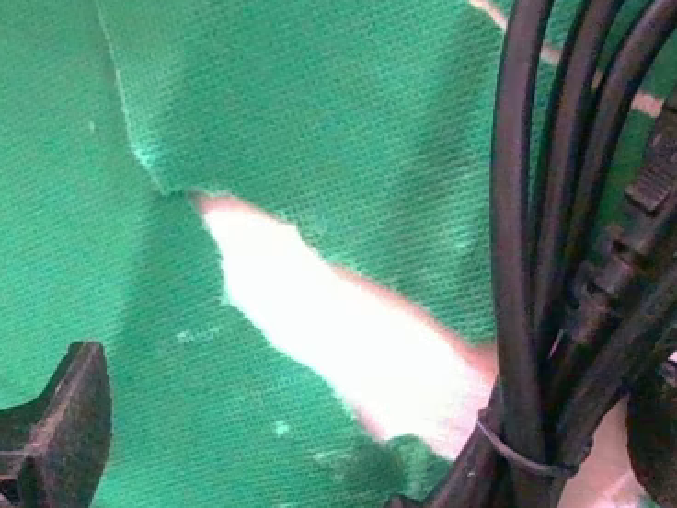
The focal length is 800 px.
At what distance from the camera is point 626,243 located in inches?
4.42

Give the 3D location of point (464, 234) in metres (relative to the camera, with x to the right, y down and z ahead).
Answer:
(0.021, -0.003, 0.138)

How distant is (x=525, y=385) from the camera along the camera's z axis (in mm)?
117

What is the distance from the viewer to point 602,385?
0.116m

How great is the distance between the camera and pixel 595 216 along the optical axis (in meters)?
0.124

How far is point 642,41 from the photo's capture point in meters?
0.118

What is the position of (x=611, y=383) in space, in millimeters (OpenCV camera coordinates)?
(40, 19, 116)

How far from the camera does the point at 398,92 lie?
137 mm

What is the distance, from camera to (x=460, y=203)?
137mm

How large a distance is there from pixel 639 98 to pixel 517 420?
5.3 cm

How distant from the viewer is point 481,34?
0.131 m

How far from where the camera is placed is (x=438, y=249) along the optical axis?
14.0cm

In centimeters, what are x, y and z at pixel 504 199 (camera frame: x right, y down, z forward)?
(2.4, -0.8, 11.8)
